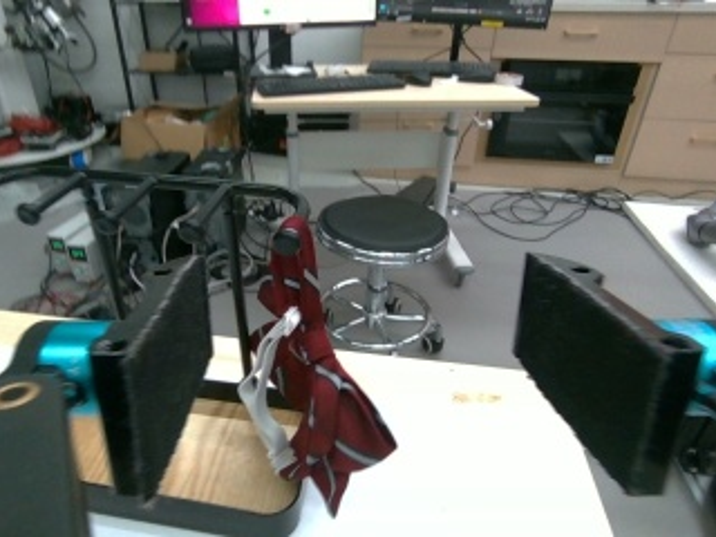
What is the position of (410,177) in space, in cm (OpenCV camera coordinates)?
(27.1, -48.0, 261.2)

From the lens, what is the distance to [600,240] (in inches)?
83.21

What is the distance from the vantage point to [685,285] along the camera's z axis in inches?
71.88

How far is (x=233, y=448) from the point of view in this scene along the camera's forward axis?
1.077 feet

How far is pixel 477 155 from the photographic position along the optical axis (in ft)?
8.272

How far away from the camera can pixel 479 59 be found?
2.252 meters

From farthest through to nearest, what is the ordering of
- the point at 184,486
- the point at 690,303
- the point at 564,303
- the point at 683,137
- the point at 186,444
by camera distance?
1. the point at 683,137
2. the point at 690,303
3. the point at 186,444
4. the point at 184,486
5. the point at 564,303

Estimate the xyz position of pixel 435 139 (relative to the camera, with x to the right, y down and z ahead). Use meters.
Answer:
(0.291, -0.495, 1.902)

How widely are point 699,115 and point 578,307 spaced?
273.4 centimetres

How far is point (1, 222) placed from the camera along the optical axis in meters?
2.015

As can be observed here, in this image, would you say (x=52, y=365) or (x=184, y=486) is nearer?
(x=52, y=365)

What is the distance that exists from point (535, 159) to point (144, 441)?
263.7 centimetres

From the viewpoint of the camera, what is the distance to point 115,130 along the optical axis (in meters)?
2.862

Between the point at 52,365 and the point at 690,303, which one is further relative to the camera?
the point at 690,303

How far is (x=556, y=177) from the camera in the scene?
251.0 cm

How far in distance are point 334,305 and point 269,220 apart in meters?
0.634

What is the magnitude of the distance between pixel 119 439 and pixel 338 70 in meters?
1.711

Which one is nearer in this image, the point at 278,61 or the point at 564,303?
the point at 564,303

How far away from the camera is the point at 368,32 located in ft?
7.480

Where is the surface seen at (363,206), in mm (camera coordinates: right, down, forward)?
(11, -158, 1257)

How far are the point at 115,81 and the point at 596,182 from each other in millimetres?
2781

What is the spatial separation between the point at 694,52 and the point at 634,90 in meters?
0.239

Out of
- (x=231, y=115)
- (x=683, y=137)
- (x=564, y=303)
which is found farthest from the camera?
(x=231, y=115)
